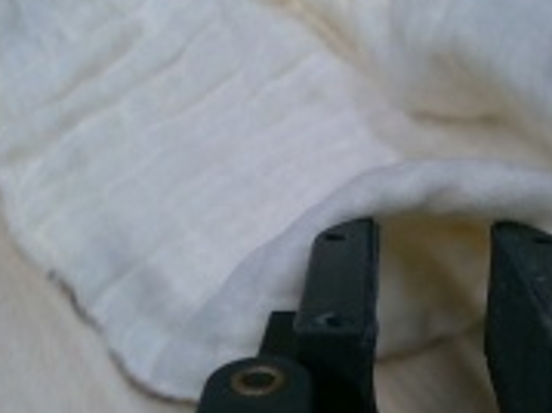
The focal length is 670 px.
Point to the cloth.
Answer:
(393,53)

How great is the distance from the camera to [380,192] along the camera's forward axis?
0.295ft

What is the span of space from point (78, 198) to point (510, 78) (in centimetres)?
10.8

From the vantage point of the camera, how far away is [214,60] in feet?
0.564

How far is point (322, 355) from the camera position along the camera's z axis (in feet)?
0.231

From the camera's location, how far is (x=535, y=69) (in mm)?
89

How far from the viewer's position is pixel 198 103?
0.167 meters

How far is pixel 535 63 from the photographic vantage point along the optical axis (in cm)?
8.9

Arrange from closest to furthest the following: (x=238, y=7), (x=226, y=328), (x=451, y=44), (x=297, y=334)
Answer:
(x=297, y=334)
(x=451, y=44)
(x=226, y=328)
(x=238, y=7)

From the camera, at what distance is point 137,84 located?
0.574 feet

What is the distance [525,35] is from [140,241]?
9.4 cm

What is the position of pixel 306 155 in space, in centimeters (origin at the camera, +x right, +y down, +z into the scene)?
(0.7, -1.1, 14.5)

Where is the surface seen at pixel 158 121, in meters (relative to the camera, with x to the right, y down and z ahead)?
(-0.028, -0.020, 0.168)

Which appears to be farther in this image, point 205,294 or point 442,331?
point 205,294

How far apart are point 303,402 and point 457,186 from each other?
37 mm

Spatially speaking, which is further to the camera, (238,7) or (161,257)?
(238,7)

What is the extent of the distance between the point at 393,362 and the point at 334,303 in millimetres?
44

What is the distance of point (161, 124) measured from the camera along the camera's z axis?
0.167 m
